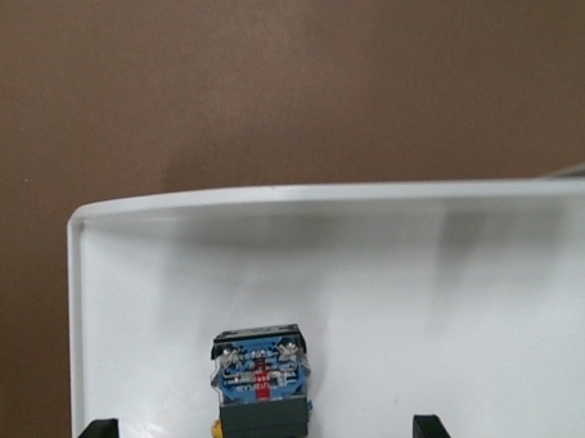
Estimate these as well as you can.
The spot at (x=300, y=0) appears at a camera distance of 298 millimetres.
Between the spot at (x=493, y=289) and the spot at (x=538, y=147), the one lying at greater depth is the spot at (x=538, y=147).
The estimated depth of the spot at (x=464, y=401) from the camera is 232 millimetres.
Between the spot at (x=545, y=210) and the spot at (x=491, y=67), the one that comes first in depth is the spot at (x=545, y=210).
